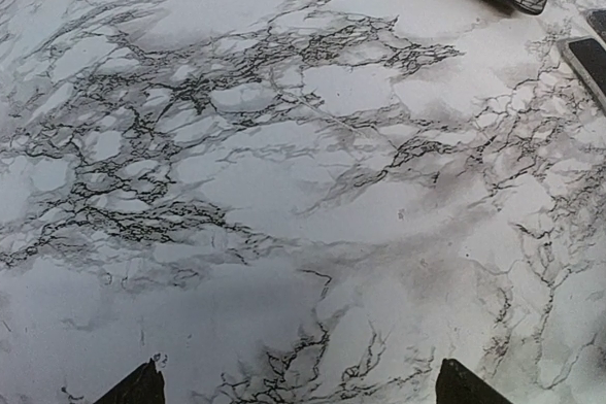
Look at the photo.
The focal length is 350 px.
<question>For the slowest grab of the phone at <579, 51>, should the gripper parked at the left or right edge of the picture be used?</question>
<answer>left</answer>
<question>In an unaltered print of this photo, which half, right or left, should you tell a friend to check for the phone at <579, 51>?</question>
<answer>right</answer>
